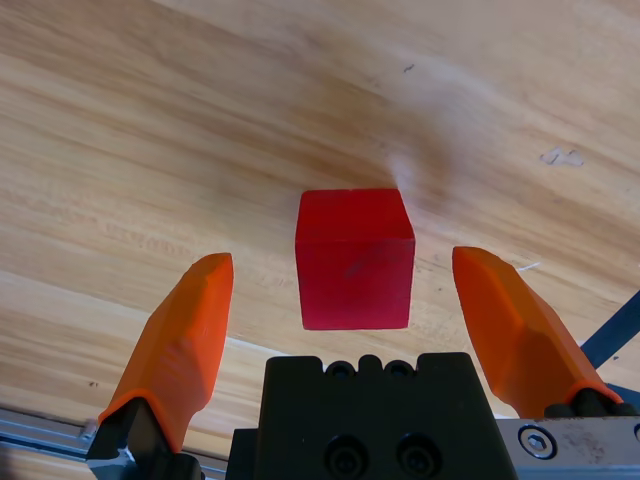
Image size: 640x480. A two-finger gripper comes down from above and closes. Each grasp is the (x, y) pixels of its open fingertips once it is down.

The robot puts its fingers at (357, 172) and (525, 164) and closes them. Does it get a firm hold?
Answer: No

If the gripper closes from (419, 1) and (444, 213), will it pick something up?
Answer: No

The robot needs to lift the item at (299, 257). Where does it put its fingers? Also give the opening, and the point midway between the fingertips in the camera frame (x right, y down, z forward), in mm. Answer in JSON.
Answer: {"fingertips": [[275, 245], [425, 241]], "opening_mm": 62, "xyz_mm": [13, 0, 162]}

